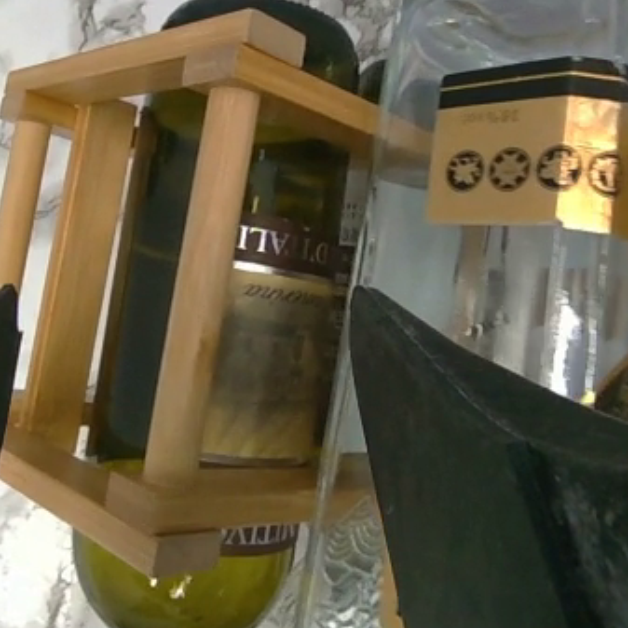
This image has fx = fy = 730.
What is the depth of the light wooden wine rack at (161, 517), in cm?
17.4
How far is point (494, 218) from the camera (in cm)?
16.0
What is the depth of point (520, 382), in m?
0.094
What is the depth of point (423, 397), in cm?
9.7
